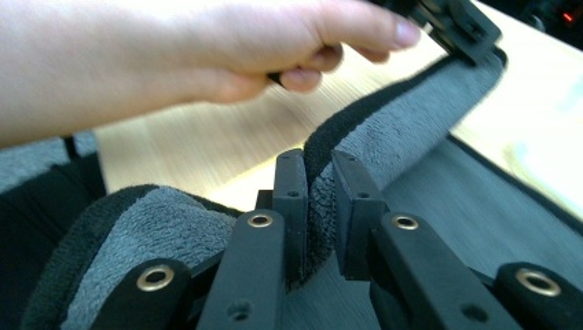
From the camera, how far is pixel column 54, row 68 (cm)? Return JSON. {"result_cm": 12.8}
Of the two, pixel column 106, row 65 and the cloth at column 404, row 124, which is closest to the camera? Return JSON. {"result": "pixel column 106, row 65"}
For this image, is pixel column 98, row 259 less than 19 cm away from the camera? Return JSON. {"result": true}
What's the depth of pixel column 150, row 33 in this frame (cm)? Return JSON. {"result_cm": 13.8}
